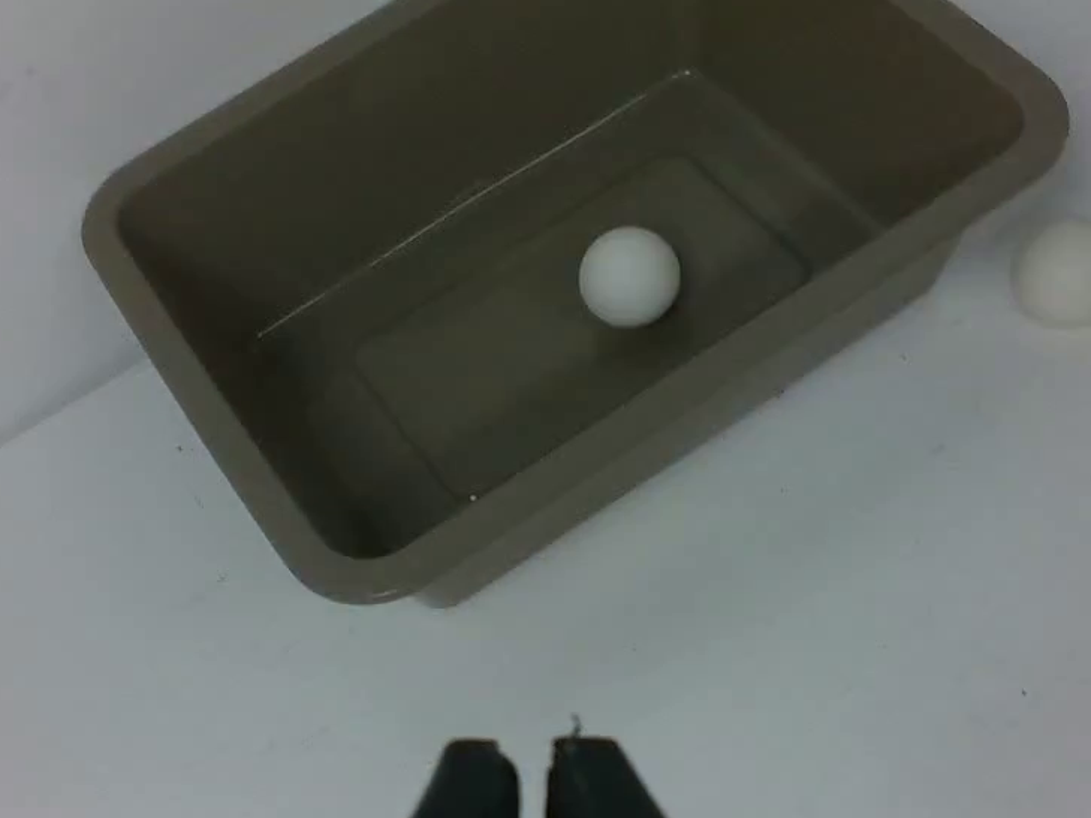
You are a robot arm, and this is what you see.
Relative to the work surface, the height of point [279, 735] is 0.0 centimeters.
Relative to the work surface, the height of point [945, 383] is 0.0 centimeters.
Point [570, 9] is 6.6 centimeters above the work surface.
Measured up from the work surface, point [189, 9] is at 13.6 centimeters.
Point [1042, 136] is 9.0 centimeters above the work surface.
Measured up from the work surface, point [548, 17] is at 6.8 centimeters.
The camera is 44.8 centimeters above the work surface.
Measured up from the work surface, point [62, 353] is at 2.5 centimeters.
